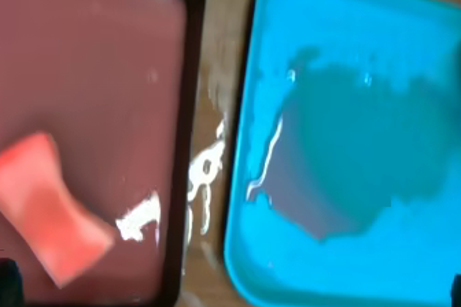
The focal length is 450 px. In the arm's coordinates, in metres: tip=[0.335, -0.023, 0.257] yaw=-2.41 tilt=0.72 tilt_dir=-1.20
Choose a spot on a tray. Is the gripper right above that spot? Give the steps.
Tray: pixel (382, 199)
Spot straight below the gripper: (136, 235)
Offset right in the image ≈ 0.215 m
Offset up in the image ≈ 0.033 m
Image right, in the arm's axes = (cos(yaw), sin(yaw)) = (cos(-2.41), sin(-2.41)) = (-0.744, -0.668)
Image up, in the arm's axes = (-sin(yaw), cos(yaw)) = (0.668, -0.744)
Move = offset right * image right + offset up * image up = 0.215 * (-0.744, -0.668) + 0.033 * (0.668, -0.744) = (-0.138, -0.168) m
Goal = tip + move = (0.335, -0.023) + (-0.138, -0.168) = (0.197, -0.191) m
Distance to move = sqrt((-0.138)^2 + (-0.168)^2) = 0.217 m
Lined up (within 0.02 m)? 0.217 >= 0.02, so no
